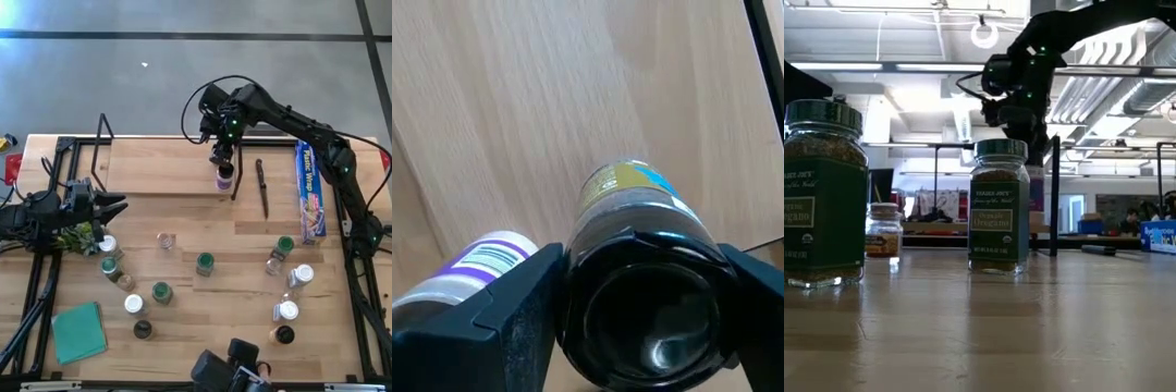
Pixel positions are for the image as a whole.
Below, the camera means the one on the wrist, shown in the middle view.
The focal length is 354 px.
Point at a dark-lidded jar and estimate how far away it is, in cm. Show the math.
Position in the image: (635, 273)
Edges: (567, 273), (735, 281)
Span in pixels = √((735 − 567)² + (281 − 273)²) = 168 px
True span ≈ 3.9 cm
Depth = focal length × true span ÷ span in pixels = 354 × 3.9 ÷ 168 = 8.2 cm
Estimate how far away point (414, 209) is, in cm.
24.0
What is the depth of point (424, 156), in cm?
19.2
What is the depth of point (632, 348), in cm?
8.3
